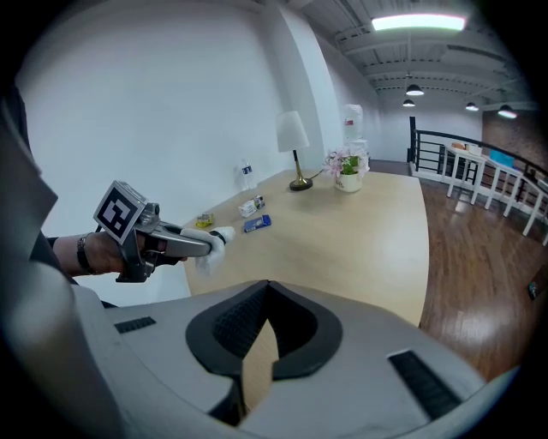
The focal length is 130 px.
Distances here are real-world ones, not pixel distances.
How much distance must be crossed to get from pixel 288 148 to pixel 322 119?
81.7 cm

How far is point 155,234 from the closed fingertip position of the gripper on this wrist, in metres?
0.17

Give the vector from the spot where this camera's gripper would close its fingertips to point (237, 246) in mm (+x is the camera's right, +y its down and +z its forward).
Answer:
(-103, 43, 311)

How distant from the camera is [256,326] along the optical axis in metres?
0.08

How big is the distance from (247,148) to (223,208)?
49.2cm

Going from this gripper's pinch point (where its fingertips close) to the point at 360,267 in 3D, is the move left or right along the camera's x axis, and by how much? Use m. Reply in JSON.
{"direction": "right", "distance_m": 0.202}

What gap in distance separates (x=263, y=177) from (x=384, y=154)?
14.514ft

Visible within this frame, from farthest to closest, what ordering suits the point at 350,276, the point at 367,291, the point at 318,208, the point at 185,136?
the point at 185,136 > the point at 318,208 > the point at 350,276 > the point at 367,291

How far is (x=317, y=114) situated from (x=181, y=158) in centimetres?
113.0

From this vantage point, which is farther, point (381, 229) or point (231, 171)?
point (231, 171)

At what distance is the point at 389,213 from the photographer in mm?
332

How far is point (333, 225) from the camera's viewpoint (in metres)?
0.38

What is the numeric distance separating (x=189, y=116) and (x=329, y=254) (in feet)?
3.24

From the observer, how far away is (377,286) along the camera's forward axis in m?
0.19

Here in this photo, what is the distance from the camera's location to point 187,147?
63.7 cm

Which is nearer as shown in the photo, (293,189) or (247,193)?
(293,189)

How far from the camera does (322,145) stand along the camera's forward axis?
3.492 ft

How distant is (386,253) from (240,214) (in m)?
0.57

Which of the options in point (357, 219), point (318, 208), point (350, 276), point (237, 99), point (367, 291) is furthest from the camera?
point (237, 99)

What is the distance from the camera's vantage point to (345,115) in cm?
124.7

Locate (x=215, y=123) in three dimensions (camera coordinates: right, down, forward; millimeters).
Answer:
(-359, -612, 693)

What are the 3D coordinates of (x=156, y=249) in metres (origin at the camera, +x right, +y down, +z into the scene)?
(-0.174, 0.049, 0.155)

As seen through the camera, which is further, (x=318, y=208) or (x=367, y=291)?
(x=318, y=208)

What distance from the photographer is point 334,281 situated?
9.15 inches

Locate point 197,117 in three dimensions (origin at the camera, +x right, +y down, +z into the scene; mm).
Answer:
(-451, -617, 614)

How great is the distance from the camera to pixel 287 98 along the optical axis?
96.7 centimetres

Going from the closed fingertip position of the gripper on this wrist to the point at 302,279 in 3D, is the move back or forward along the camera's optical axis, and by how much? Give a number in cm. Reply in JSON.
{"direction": "forward", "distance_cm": 15.2}
